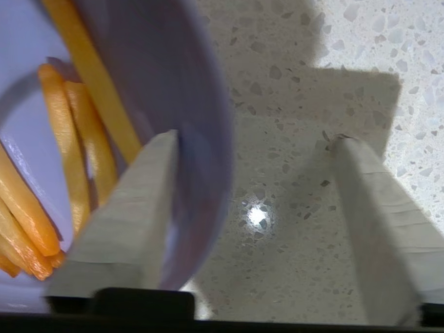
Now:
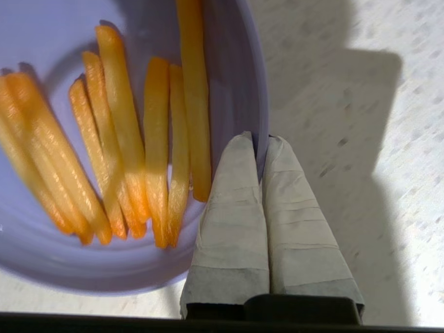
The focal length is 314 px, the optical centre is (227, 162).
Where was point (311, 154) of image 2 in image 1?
[293, 198]
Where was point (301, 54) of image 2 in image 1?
[273, 99]
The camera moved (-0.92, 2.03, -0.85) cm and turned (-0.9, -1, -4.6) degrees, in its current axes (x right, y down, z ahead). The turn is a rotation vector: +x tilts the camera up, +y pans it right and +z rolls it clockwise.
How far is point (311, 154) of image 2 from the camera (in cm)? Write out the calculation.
Same point in image 1: (293, 198)
Lens distortion: small
Corrected for the turn = (293, 198) rotated by (0.9, 1, 4.6) degrees = (296, 199)
Parallax in y = 199 - 154 = 45 px
Pixels from centre = 199 - 162 = 37 px
Depth = (focal length × move down - pixels from centre × move ahead) / parallax = (314 × 2.03 - 37 × (-0.85)) / 45 = (637.42 - (-31.45)) / 45 = 668.87 / 45 = 14.9 cm
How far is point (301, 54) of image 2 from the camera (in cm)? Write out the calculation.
Same point in image 1: (273, 99)
Lens distortion: small
Corrected for the turn = (273, 99) rotated by (0.9, 1, 4.6) degrees = (284, 98)
Parallax in y = 98 - 54 = 44 px
Pixels from centre = 98 - 162 = -64 px
Depth = (focal length × move down - pixels from centre × move ahead) / parallax = (314 × 2.03 - (-64) × (-0.85)) / 44 = (637.42 - 54.4) / 44 = 583.02 / 44 = 13.3 cm
